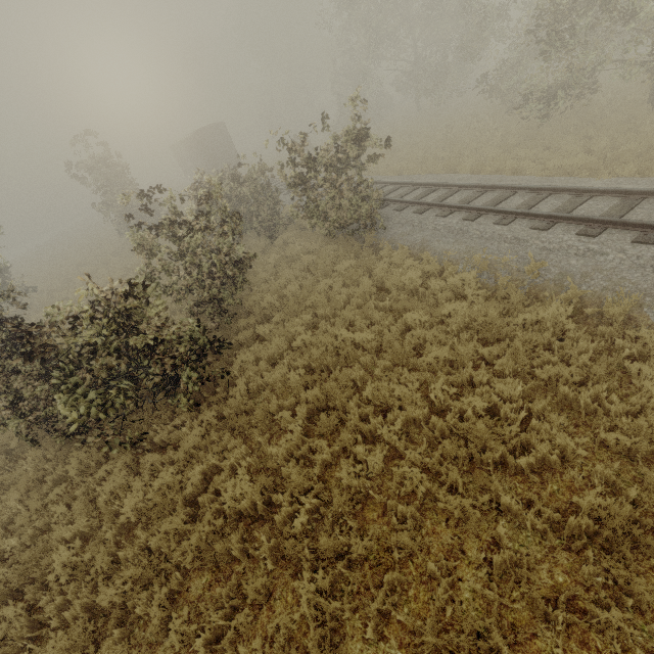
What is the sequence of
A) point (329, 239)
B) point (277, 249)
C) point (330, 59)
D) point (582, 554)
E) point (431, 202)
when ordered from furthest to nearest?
point (330, 59), point (277, 249), point (329, 239), point (431, 202), point (582, 554)

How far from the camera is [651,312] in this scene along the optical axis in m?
5.58

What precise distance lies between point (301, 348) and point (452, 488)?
4.85 m

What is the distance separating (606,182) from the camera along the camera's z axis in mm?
9195

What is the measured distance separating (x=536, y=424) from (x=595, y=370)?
139 cm

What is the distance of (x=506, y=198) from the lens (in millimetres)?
9984

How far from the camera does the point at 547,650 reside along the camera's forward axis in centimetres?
333

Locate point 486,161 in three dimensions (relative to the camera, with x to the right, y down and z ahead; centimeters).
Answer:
(721, -744, 1473)

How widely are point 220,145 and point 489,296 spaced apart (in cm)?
3201

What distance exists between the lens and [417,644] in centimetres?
366

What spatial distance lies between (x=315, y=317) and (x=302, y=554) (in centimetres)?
607

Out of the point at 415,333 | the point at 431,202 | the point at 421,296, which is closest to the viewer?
the point at 415,333

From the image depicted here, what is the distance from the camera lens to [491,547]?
4.12 metres

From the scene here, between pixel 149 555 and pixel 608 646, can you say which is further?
pixel 149 555

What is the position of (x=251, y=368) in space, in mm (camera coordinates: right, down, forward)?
(-1837, 1012, 7996)

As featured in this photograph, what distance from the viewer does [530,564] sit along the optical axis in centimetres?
383

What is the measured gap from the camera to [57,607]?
5.08 m

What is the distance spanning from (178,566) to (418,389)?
16.2ft

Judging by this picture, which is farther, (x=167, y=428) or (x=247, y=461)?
(x=167, y=428)

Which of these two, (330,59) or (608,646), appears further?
(330,59)
